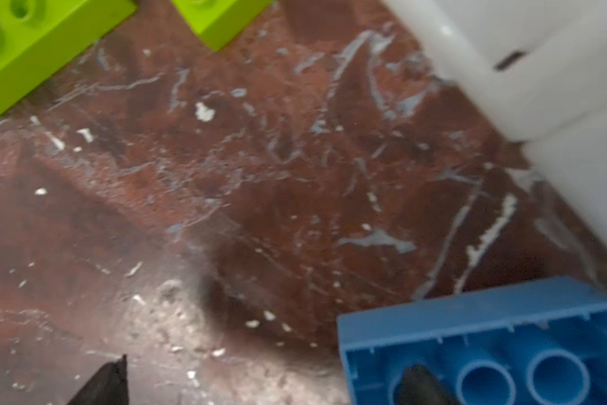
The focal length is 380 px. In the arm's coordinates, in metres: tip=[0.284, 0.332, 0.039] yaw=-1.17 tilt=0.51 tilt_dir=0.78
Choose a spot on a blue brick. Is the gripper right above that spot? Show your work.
Blue brick: pixel (493, 380)
Where the gripper would land: (270, 331)
Error right in the image ≈ 0.059 m
Error up in the image ≈ 0.000 m
Image right, in the arm's axes = (cos(yaw), sin(yaw)) = (cos(-1.17), sin(-1.17)) = (0.390, -0.921)
Image up, in the arm's axes = (-sin(yaw), cos(yaw)) = (0.921, 0.390)
Move = error right * image right + error up * image up = 0.059 * (0.390, -0.921) + 0.000 * (0.921, 0.390) = (0.023, -0.054) m
Target = tip + move = (0.284, 0.332) + (0.023, -0.054) = (0.307, 0.278) m
Length of the move = sqrt(0.023^2 + (-0.054)^2) = 0.059 m
Lined up (within 0.02 m)? 0.059 >= 0.02, so no
